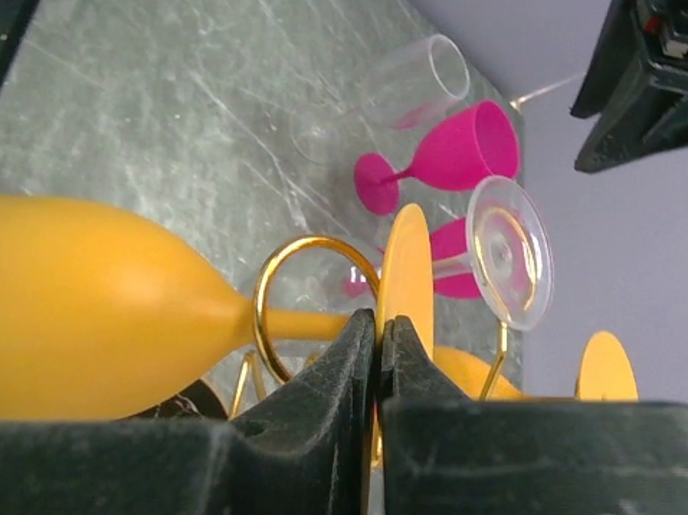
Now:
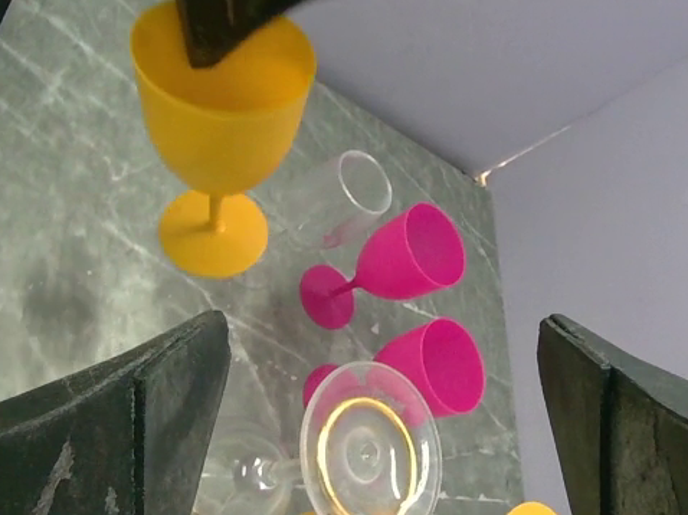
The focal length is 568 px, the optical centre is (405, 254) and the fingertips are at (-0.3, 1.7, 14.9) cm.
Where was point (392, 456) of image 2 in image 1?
[518, 263]
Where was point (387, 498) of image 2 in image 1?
[517, 291]
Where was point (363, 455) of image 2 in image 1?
[501, 253]
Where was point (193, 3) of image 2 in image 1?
out of view
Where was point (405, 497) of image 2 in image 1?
[528, 295]
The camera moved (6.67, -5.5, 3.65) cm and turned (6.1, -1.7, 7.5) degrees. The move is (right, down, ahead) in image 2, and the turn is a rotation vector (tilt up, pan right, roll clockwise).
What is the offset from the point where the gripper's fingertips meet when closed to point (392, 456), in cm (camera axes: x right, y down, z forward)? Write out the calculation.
Match in image 1: (518, 263)
Lens distortion: small
With the camera's turn undone = (518, 263) rotated by (-6.1, 1.7, -7.5) degrees = (541, 308)
Shift in x = 541 - 392 = 149 px
Pixels from centre = 541 - 405 = 136 px
Depth = (focal length * move right - pixels from centre * move ahead) / shift = (568 * 6.67 - 136 * 3.65) / 149 = (3788.56 - 496.4) / 149 = 3292.16 / 149 = 22.1 cm
Right of the camera = (x - centre x) * depth / focal length = (392 - 405) * 22.1 / 568 = -0.5 cm
Down from the camera = (y - centre y) * depth / focal length = (456 - 254) * 22.1 / 568 = 7.9 cm
Offset = (right, down, depth) - fingertips = (-0.5, 7.9, 22.1) - (-0.3, 1.7, 14.9) = (-0.2, 6.2, 7.2) cm
Is that point where the fingertips would close? no
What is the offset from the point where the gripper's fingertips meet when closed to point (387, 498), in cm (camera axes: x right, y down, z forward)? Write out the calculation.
Match in image 1: (517, 291)
Lens distortion: small
With the camera's turn undone = (517, 291) rotated by (-6.1, 1.7, -7.5) degrees = (544, 336)
Shift in y = 336 - 498 = -162 px
Pixels from centre = 336 - 254 = 82 px
Depth = (focal length * move down - pixels from centre * move ahead) / shift = (568 * (-5.5) - 82 * 3.65) / (-162) = (-3124 - 299.3) / (-162) = -3423.3 / (-162) = 21.1 cm
Right of the camera = (x - centre x) * depth / focal length = (387 - 405) * 21.1 / 568 = -0.7 cm
Down from the camera = (y - centre y) * depth / focal length = (498 - 254) * 21.1 / 568 = 9.1 cm
Offset = (right, down, depth) - fingertips = (-0.7, 9.1, 21.1) - (-0.3, 1.7, 14.9) = (-0.4, 7.4, 6.2) cm
Is that point where the fingertips would close? no
